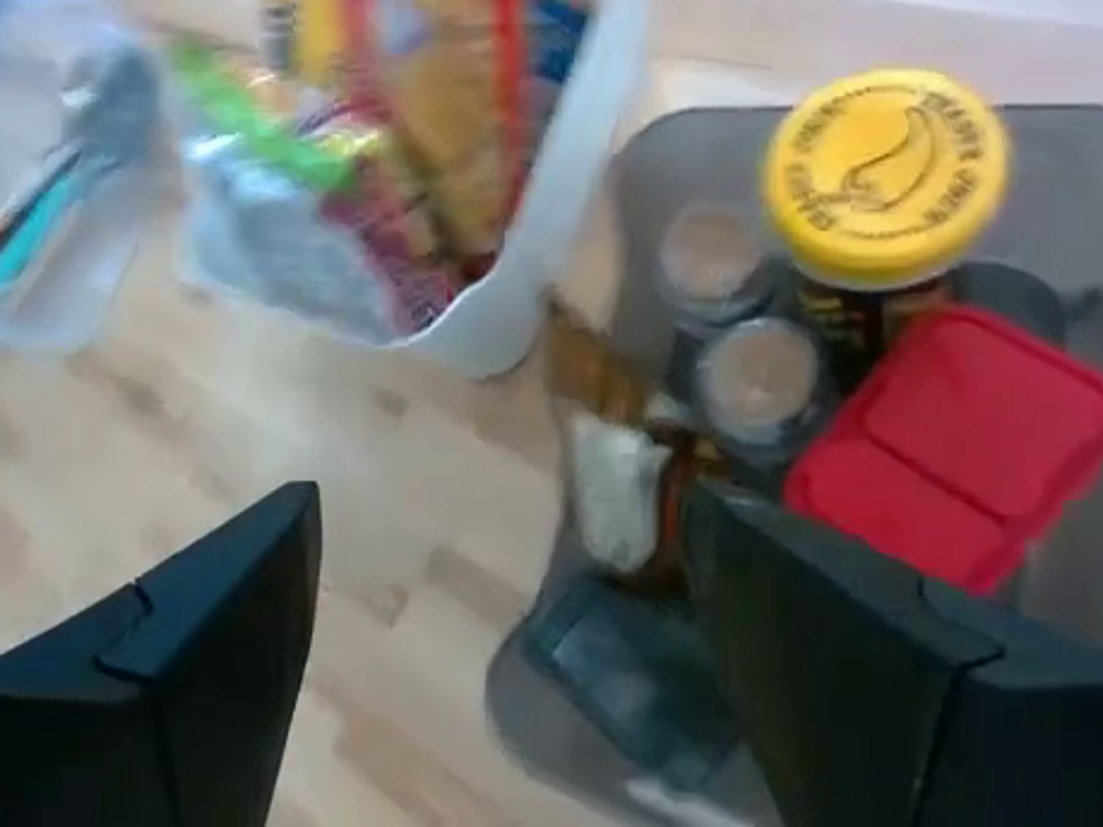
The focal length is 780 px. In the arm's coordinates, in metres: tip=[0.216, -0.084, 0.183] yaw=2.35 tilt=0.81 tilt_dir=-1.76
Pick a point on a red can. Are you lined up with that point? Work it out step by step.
Red can: at (955, 443)
Where the gripper would land if it went straight down: (758, 574)
Gap right in the image ~ 0.059 m
Gap up in the image ~ 0.024 m
Image right, in the arm's axes = (cos(yaw), sin(yaw)) = (cos(2.35), sin(2.35)) = (-0.703, 0.711)
Image up, in the arm's axes = (-sin(yaw), cos(yaw)) = (-0.711, -0.703)
Move = gap right * image right + gap up * image up = 0.059 * (-0.703, 0.711) + 0.024 * (-0.711, -0.703) = (-0.059, 0.025) m
New position = tip + move = (0.216, -0.084) + (-0.059, 0.025) = (0.157, -0.059) m
Length of the move = sqrt((-0.059)**2 + 0.025**2) = 0.064 m
Lined up (within 0.02 m)? 0.064 >= 0.02, so no
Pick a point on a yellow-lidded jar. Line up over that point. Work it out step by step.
Yellow-lidded jar: at (887, 176)
Where the gripper would land if it went straight down: (758, 574)
Gap right in the image ~ 0.054 m
Gap up in the image ~ 0.080 m
Image right, in the arm's axes = (cos(yaw), sin(yaw)) = (cos(2.35), sin(2.35)) = (-0.703, 0.711)
Image up, in the arm's axes = (-sin(yaw), cos(yaw)) = (-0.711, -0.703)
Move = gap right * image right + gap up * image up = 0.054 * (-0.703, 0.711) + 0.080 * (-0.711, -0.703) = (-0.095, -0.018) m
New position = tip + move = (0.216, -0.084) + (-0.095, -0.018) = (0.121, -0.102) m
Length of the move = sqrt((-0.095)**2 + (-0.018)**2) = 0.097 m
Lined up before moving (within 0.02 m)? 0.097 >= 0.02, so no
